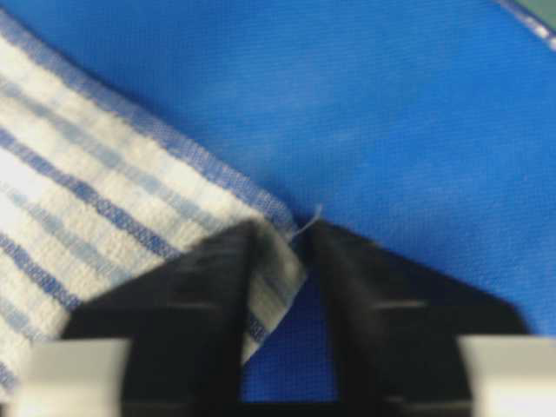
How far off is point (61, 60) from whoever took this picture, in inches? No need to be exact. Approximately 7 in.
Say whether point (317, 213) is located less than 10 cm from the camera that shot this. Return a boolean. false
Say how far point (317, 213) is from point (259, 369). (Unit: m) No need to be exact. Around 0.05 m.
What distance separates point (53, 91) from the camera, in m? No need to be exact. About 0.18 m.
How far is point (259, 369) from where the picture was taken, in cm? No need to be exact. Roughly 17 cm.
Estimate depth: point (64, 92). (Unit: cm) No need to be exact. I'd say 18 cm.
